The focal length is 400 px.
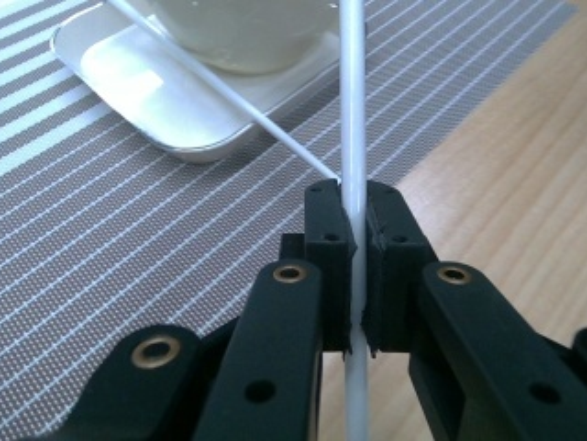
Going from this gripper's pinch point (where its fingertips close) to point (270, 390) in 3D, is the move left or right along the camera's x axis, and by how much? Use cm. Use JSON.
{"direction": "left", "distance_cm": 2.1}

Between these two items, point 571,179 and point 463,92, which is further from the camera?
point 463,92

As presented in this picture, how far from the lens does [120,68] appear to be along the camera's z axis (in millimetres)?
253

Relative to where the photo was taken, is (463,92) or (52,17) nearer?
(463,92)

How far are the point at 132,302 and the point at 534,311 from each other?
6.83 inches

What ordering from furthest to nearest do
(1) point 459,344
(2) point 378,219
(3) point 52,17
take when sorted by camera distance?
(3) point 52,17 → (2) point 378,219 → (1) point 459,344

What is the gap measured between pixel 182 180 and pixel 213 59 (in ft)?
0.23

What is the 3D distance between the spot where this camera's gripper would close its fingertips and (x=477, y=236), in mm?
101

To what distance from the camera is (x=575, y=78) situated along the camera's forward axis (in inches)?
9.25

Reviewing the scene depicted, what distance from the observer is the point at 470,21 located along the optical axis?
26.7cm

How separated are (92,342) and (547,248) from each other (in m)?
0.20

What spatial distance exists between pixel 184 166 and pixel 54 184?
6.6cm

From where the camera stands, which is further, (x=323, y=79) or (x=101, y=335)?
(x=323, y=79)

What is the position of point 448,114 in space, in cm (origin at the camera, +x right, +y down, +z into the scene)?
(8.9, -6.1, 22.3)

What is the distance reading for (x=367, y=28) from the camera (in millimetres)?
267

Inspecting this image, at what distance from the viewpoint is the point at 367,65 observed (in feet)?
0.81

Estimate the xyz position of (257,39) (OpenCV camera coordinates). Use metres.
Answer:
(-0.018, -0.091, 0.201)

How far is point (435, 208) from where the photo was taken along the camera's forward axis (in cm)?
19.2

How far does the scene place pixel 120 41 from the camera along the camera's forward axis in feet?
0.88

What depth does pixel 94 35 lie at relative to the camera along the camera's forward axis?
0.26 m

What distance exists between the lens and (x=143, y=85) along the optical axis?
0.24m

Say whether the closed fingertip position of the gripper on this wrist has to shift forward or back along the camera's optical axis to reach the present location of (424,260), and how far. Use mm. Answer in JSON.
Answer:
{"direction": "back", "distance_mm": 29}

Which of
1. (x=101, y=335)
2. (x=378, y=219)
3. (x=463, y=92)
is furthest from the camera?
(x=463, y=92)

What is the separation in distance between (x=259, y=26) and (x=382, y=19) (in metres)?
0.12

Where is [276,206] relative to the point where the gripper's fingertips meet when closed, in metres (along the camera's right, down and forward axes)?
(-0.026, -0.009, 0.087)

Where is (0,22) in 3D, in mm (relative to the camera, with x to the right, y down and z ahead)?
(-201, -136, 288)

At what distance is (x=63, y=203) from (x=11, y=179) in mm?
35
